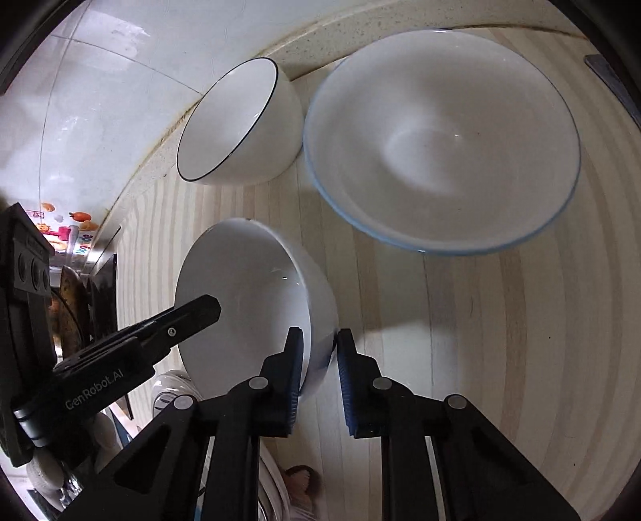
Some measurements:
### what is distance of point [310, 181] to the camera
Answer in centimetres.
16.6cm

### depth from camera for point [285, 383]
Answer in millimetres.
78mm

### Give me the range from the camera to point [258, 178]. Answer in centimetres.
17.2cm

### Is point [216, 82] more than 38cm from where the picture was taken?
no

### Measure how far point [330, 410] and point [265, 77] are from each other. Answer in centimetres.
25.2cm

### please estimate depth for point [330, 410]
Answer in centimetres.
14.4cm

